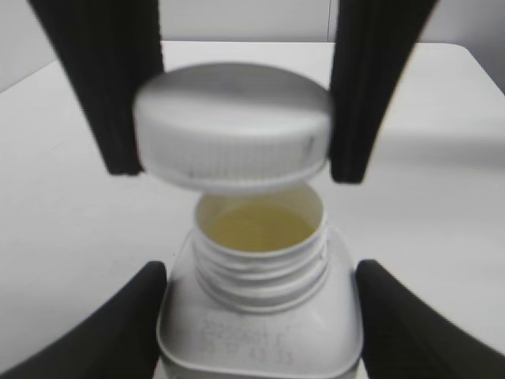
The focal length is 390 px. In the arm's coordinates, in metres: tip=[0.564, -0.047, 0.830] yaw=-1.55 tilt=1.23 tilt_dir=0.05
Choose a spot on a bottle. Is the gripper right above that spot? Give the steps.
Bottle: pixel (260, 303)
Spot straight below the gripper: (261, 291)
Offset right in the image ≈ 0.002 m
Offset up in the image ≈ -0.019 m
Image right, in the arm's axes = (cos(yaw), sin(yaw)) = (cos(-1.55), sin(-1.55)) = (0.021, -1.000)
Image up, in the arm's axes = (-sin(yaw), cos(yaw)) = (1.000, 0.021)
Move = offset right * image right + offset up * image up = 0.002 * (0.021, -1.000) + (-0.019) * (1.000, 0.021) = (-0.019, -0.002) m
New position = tip + move = (0.564, -0.047) + (-0.019, -0.002) = (0.545, -0.049) m
Distance to move = sqrt((-0.019)^2 + (-0.002)^2) = 0.019 m
Lined up (within 0.02 m)? 0.019 < 0.02, so yes
